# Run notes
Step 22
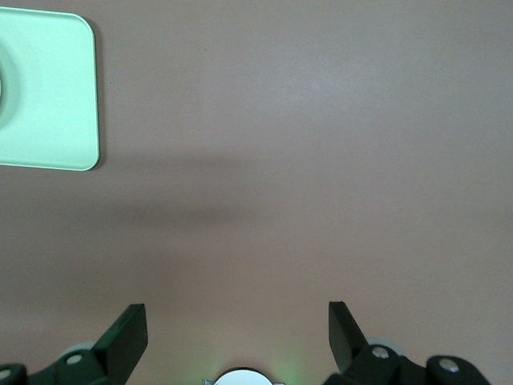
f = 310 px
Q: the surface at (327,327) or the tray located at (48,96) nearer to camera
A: tray located at (48,96)
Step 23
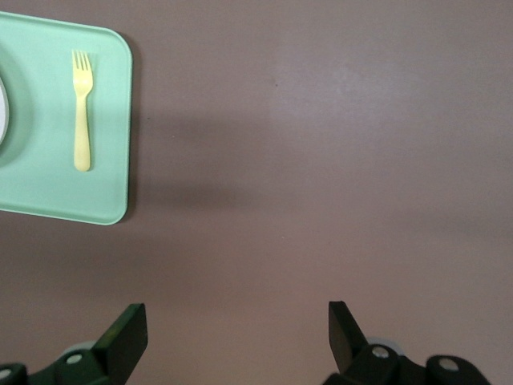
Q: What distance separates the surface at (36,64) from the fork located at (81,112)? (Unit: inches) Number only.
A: 3.1
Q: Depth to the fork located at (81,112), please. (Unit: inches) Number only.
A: 16.4
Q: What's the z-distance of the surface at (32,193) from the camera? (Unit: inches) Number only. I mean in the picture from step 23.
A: 17.9
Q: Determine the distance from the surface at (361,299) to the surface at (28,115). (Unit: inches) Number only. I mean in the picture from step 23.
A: 21.9
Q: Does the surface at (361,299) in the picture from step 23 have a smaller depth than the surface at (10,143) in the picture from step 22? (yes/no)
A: Yes
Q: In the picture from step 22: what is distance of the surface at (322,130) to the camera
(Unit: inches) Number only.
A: 22.2
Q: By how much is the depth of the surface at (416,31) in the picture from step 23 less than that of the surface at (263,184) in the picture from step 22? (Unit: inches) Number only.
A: 8.1
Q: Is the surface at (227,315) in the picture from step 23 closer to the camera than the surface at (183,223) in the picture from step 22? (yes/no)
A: Yes
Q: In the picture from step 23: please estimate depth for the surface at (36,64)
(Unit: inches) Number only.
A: 15.9
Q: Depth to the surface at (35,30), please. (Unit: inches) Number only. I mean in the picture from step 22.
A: 20.6
